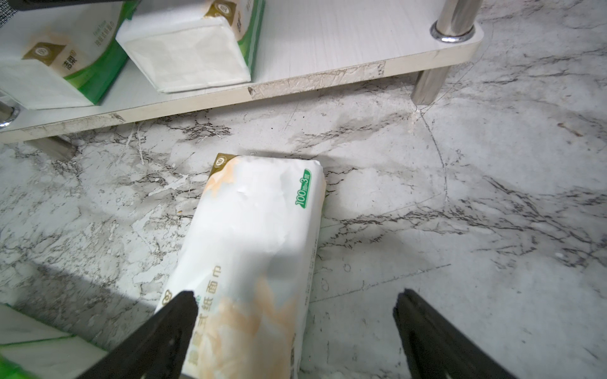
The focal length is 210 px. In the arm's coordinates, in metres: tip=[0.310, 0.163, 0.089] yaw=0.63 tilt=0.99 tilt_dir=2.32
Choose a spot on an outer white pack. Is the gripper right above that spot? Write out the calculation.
Outer white pack: pixel (188, 42)
Going straight down, the gripper lands at: (315, 309)
Offset right in the picture: about -0.077 m
Offset up in the picture: about 0.161 m
Picture right, in the arm's axes = (cos(yaw), sin(yaw)) = (cos(0.63), sin(0.63)) = (0.808, 0.589)
Picture up, in the arm's axes = (-sin(yaw), cos(yaw)) = (-0.589, 0.808)
Move = offset right * picture right + offset up * picture up = -0.077 * (0.808, 0.589) + 0.161 * (-0.589, 0.808) = (-0.157, 0.085) m
Target = tip + move = (0.310, 0.163) + (-0.157, 0.085) = (0.153, 0.248) m
Length of the move = sqrt((-0.157)^2 + 0.085^2) = 0.179 m
Lined up (within 0.02 m)? 0.179 >= 0.02, so no
